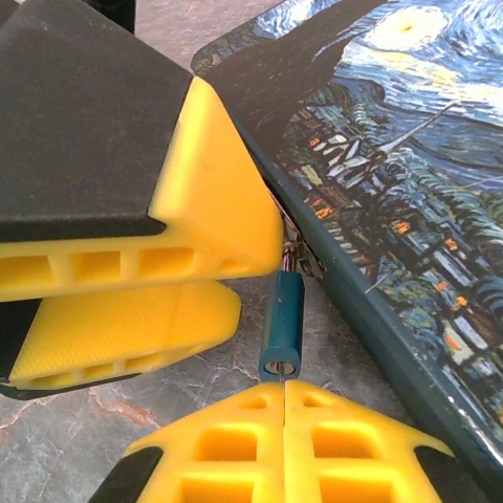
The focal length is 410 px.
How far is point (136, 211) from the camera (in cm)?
6.0
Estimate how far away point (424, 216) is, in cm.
8.3
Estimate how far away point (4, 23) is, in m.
0.07
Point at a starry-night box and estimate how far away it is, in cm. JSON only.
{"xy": [471, 210], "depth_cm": 8.1}
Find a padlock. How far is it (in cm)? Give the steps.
Position in the image: (283, 320)
Endpoints: (266, 310), (303, 311)
Apparent span = √((303 − 266)² + (311 − 310)²) = 37 px
Actual span ≈ 1.0 cm
Depth = focal length × actual span / apparent span = 410 × 1.0 / 37 = 11.1 cm
